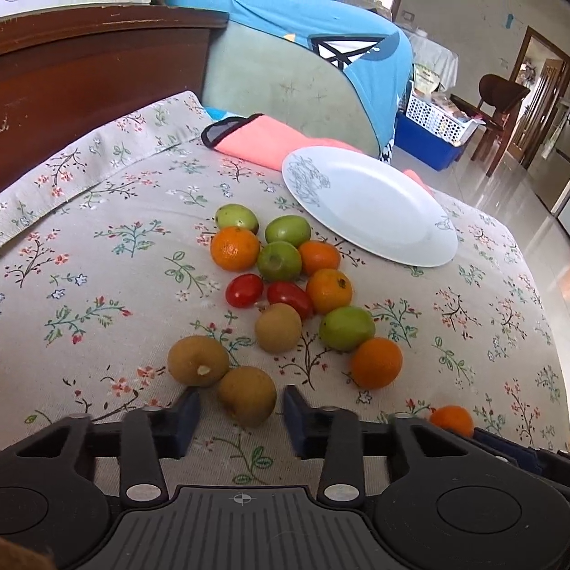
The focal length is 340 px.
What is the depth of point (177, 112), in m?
0.392
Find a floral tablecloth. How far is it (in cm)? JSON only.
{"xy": [62, 294], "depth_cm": 19.9}
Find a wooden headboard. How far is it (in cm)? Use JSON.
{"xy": [40, 104], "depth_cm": 22.3}
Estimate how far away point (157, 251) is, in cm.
23.5
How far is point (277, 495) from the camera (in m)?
0.060
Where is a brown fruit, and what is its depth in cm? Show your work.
Location: (246, 395)
Opposite edges: (228, 372), (268, 417)
Size in the image = √((268 - 228)² + (417 - 372)²) = 60 px
Real size ≈ 2.9 cm
Distance = focal length × real size / size in the image = 340 × 2.9 / 60 = 16.4 cm
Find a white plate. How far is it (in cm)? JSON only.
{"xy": [370, 204], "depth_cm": 33.0}
